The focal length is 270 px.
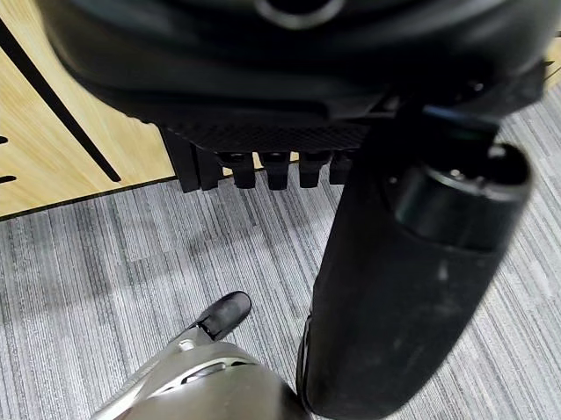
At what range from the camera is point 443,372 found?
2.015 ft

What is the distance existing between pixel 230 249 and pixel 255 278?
0.094m

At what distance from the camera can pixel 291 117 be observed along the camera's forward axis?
0.063 metres

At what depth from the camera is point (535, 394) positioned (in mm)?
621

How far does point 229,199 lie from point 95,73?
25.43 inches

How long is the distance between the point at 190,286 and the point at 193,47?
0.644 metres

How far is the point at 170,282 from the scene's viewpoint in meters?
0.632

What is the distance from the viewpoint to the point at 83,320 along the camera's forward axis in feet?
1.963

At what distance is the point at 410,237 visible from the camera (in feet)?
0.156

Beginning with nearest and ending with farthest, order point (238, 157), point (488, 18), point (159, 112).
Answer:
point (488, 18) < point (159, 112) < point (238, 157)

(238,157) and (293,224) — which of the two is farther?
(293,224)

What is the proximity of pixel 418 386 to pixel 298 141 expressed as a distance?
0.253ft

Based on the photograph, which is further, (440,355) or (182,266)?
(182,266)

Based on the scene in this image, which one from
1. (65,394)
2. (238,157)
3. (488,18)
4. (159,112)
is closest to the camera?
(488,18)

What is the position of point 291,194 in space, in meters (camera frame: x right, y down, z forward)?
(0.032, -0.041, 0.729)

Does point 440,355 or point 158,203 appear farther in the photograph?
point 158,203

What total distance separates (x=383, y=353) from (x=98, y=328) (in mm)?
718

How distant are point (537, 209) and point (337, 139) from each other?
1120 mm

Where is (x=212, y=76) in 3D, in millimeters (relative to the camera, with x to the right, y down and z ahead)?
(-14, -28, 57)

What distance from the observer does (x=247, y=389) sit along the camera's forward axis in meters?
0.103

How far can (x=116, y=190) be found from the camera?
0.675m

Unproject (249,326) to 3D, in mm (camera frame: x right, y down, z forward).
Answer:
(-71, 270, 611)

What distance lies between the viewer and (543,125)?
999mm
